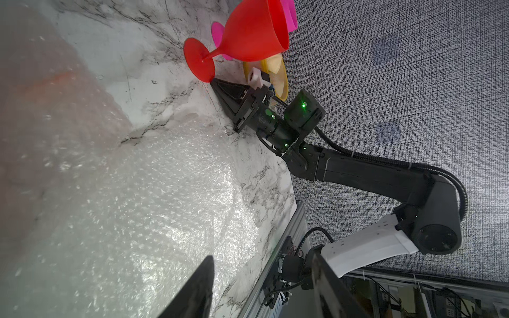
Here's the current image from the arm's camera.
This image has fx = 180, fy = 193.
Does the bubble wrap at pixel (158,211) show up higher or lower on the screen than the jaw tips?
higher
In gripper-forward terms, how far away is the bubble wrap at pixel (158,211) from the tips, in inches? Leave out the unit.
4.6
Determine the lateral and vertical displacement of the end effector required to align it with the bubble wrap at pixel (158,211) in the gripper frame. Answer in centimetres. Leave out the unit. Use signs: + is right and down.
(-13.2, 6.9)
